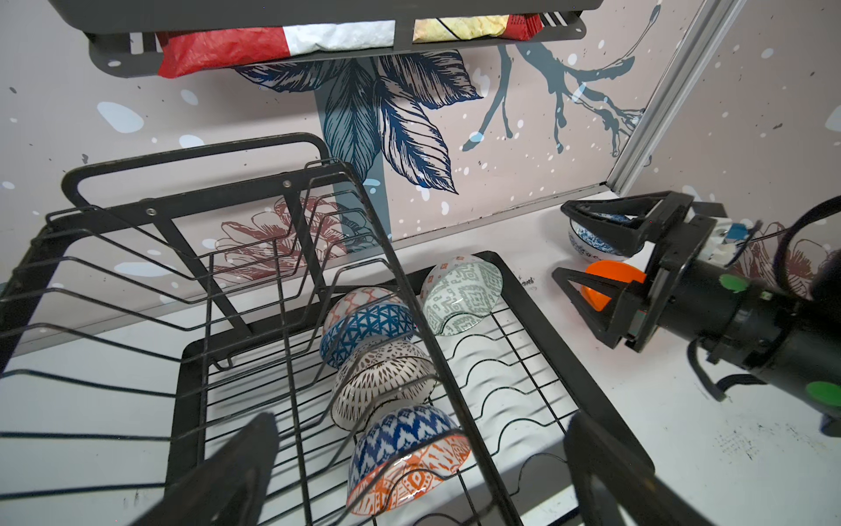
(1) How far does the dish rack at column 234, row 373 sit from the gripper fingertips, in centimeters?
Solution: About 36.7 cm.
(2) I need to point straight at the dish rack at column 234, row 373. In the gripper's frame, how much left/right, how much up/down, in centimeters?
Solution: 22.9 cm left, 20.0 cm down.
